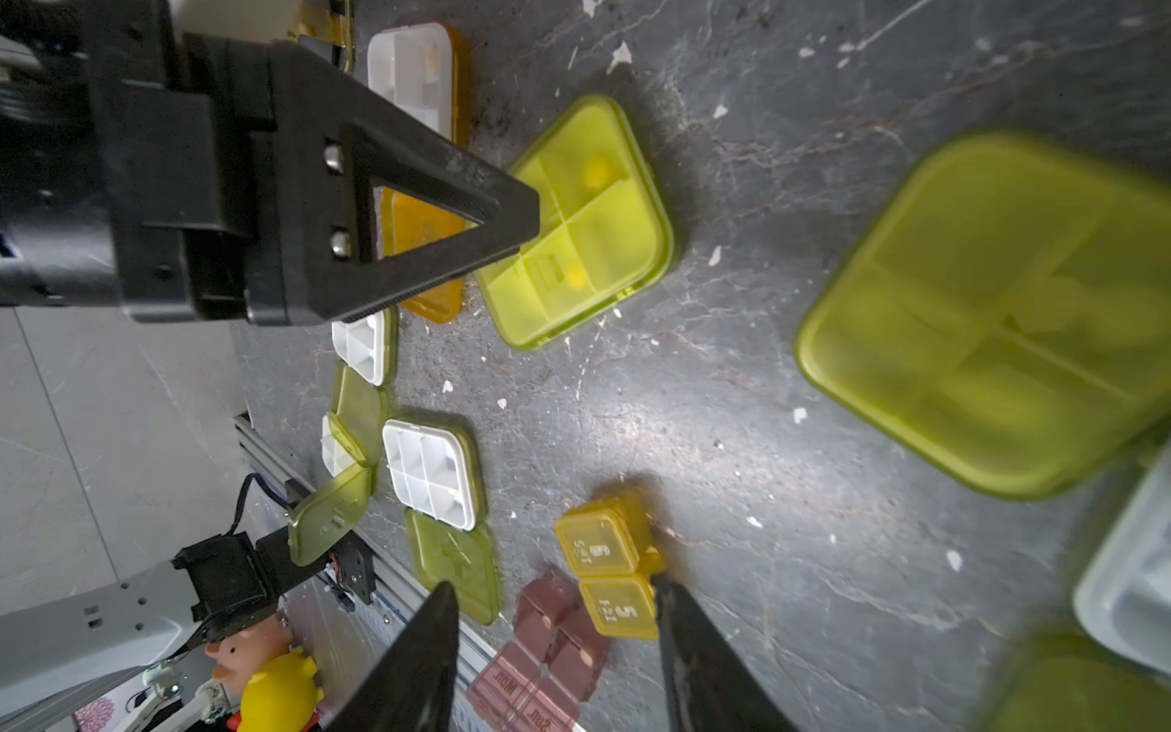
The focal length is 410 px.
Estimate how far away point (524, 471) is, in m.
0.253
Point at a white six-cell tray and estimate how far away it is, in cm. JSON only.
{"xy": [424, 451], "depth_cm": 28.2}
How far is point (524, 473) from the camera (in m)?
0.254
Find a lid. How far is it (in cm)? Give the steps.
Pixel: (599, 252)
Edges: (524, 155), (608, 307)
Span in pixels = sqrt((608 - 524)**2 + (307 - 155)**2) = 174 px
Real span ~ 7.0 cm
Depth = focal length * real span / span in pixels = 410 * 7.0 / 174 = 16.5 cm
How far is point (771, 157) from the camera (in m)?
0.139
